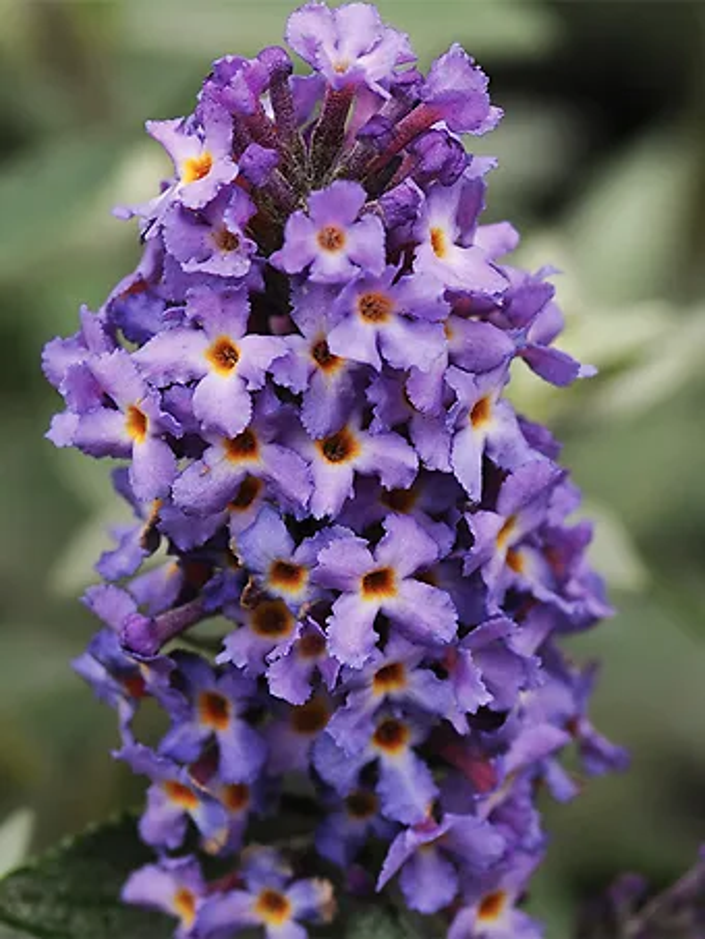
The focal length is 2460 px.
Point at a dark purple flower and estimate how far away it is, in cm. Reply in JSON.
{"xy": [214, 722], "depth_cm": 19.8}
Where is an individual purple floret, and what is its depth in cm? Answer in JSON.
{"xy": [332, 237], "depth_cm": 18.2}
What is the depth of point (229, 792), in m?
0.20
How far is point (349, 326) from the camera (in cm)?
18.1
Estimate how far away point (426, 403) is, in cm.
18.4
